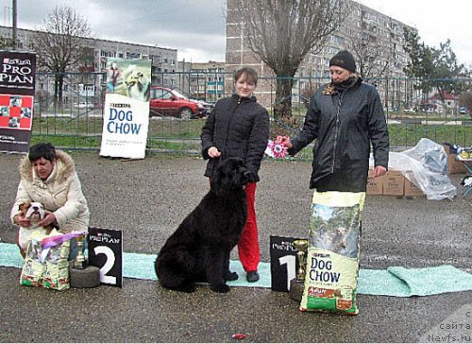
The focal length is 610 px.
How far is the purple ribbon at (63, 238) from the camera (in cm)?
518.8
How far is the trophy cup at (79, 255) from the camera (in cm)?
527.7
